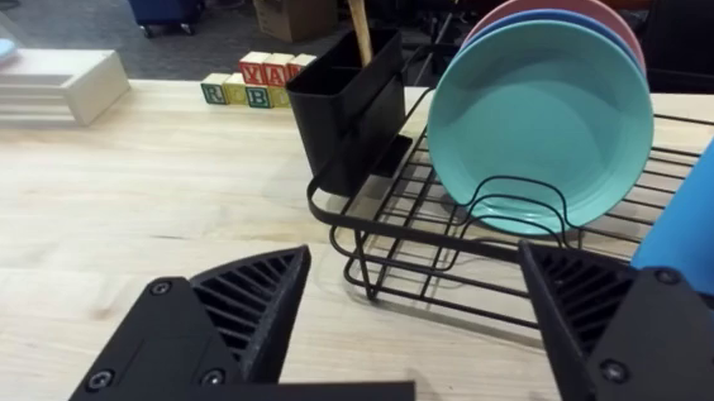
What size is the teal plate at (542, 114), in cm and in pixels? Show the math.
Real size ~ 17.4 cm
Edges: (428, 127), (652, 127)
Size in pixels = 652 - 428 = 224 px
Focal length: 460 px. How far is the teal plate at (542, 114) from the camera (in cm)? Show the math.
Distance from the camera = focal length * real size / size in pixels = 460 * 17.4 / 224 = 35.7 cm
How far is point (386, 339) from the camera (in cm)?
33.1
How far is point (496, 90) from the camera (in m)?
0.38
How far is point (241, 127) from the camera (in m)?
0.56
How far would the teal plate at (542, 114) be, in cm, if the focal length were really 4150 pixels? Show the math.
Distance from the camera = focal length * real size / size in pixels = 4150 * 17.4 / 224 = 322.4 cm
